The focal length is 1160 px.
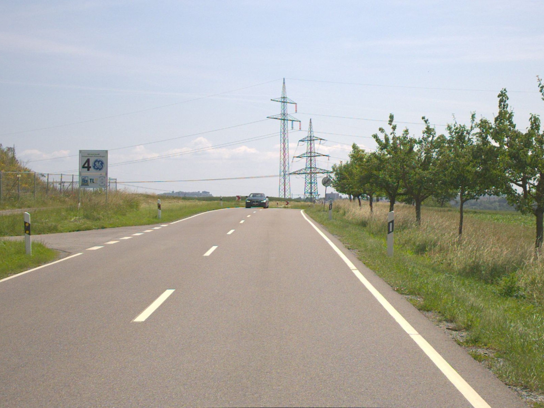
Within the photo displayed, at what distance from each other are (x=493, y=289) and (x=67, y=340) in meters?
8.85

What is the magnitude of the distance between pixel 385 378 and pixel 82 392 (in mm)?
2454

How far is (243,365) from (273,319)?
3.60 metres

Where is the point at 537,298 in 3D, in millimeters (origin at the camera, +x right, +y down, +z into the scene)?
(3975, 1399, 17374)

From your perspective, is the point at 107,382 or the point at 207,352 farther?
the point at 207,352

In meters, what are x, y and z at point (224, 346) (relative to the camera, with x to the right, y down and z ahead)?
(-0.46, 1.36, 11.22)

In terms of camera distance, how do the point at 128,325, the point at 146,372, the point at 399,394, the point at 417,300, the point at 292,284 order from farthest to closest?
the point at 292,284
the point at 417,300
the point at 128,325
the point at 146,372
the point at 399,394

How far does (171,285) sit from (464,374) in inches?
343

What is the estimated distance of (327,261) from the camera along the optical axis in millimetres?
24113

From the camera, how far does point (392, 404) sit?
8303 mm

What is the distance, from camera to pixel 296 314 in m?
14.2

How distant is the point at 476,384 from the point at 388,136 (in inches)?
1363

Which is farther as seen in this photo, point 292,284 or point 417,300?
point 292,284

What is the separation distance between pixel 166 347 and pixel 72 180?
6564 centimetres

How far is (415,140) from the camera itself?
4497 cm

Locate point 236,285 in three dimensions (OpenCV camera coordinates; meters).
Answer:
(-0.55, 1.25, 18.08)

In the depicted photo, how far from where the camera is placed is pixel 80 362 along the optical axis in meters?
10.1

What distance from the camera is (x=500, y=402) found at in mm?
8340

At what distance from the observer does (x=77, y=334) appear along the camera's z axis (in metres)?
12.2

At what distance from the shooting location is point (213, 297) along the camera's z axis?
16044 mm

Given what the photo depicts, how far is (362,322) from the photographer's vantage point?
13336 mm

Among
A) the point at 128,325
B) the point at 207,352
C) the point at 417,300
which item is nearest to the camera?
the point at 207,352

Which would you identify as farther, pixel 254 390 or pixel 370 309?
pixel 370 309
